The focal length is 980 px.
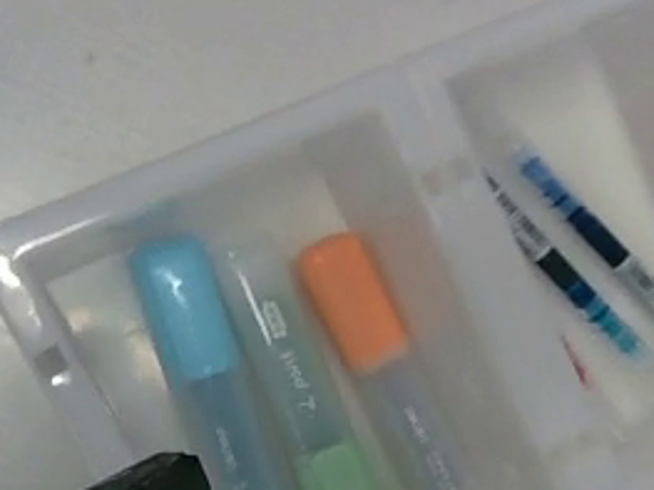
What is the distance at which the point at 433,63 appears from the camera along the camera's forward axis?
28.4 centimetres

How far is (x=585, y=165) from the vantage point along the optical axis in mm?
375

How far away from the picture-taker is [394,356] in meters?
0.337

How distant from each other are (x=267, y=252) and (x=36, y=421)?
91mm

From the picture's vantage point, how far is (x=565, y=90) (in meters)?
0.376

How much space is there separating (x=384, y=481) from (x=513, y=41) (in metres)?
0.156

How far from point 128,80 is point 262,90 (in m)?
0.043

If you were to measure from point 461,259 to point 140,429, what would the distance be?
122 mm

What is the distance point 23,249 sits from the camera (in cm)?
25.3

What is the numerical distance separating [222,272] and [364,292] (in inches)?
1.88

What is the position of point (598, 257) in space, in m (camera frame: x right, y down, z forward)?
(0.105, 0.004, 0.370)

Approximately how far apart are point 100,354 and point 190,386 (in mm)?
29

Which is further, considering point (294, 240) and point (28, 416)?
point (294, 240)

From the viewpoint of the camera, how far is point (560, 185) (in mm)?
366

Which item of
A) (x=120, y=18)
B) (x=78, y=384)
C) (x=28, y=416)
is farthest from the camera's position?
(x=120, y=18)

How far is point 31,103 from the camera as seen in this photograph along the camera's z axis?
33.3 centimetres

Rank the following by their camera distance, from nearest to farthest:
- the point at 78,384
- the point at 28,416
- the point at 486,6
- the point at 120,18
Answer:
the point at 78,384
the point at 28,416
the point at 120,18
the point at 486,6

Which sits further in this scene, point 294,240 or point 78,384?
point 294,240

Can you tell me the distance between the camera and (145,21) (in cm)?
34.4

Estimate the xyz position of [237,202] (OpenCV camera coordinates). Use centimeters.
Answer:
(-2.8, -1.3, 34.0)

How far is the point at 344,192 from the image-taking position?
0.335 m

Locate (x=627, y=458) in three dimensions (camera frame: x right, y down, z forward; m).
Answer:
(0.110, 0.078, 0.342)
